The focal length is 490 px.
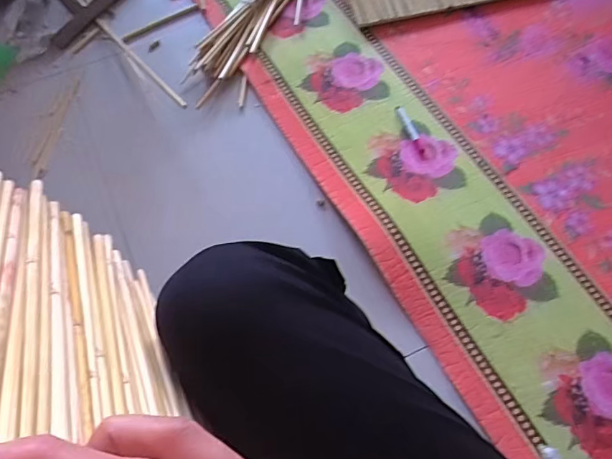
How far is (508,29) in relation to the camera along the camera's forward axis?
981mm

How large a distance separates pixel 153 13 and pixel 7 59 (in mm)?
305

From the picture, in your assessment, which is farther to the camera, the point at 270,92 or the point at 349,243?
the point at 270,92

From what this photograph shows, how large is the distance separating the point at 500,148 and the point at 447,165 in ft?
0.326

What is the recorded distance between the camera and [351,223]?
0.779 m

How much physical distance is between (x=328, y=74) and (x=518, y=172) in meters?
0.390

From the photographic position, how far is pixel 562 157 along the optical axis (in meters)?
0.832

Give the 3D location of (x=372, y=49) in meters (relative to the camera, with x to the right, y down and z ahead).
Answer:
(0.129, -0.353, 0.958)

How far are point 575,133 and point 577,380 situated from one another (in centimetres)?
42.1

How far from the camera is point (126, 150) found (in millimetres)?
878

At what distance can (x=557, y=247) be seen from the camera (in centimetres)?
75.5

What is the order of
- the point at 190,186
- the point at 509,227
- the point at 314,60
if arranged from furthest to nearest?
1. the point at 314,60
2. the point at 190,186
3. the point at 509,227

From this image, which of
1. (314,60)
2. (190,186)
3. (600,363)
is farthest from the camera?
(314,60)

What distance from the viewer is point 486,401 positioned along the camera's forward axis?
0.675 m

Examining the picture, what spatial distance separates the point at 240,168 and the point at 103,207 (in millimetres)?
240

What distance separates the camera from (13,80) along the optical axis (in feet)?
3.174

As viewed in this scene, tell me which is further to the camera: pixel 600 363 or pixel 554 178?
pixel 554 178

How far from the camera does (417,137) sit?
861mm

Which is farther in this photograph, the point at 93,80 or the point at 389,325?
the point at 93,80

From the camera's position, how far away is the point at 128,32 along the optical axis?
101.0 centimetres

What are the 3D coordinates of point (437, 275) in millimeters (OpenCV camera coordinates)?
(201, 71, 749)

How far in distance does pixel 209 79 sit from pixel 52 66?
330mm

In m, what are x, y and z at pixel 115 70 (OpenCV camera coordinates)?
(-0.374, -0.313, 0.964)
